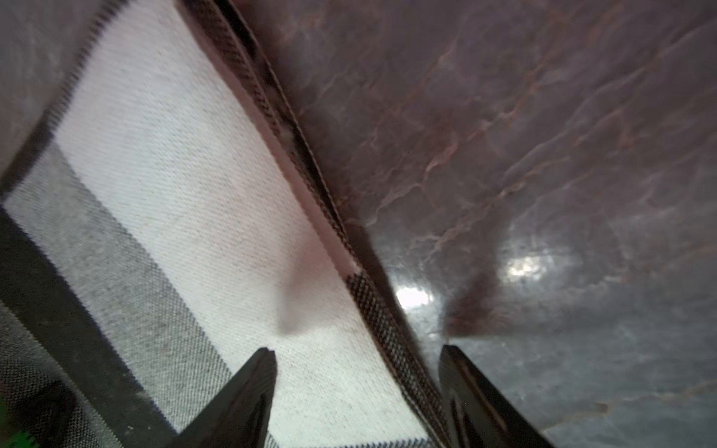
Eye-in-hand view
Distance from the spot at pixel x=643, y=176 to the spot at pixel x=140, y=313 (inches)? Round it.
8 inches
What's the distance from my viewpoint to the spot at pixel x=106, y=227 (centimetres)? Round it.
12 centimetres
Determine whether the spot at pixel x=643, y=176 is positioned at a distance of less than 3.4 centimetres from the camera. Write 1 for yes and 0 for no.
0
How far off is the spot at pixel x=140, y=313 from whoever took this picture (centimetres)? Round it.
13 centimetres
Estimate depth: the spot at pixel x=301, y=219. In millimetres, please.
92 millimetres
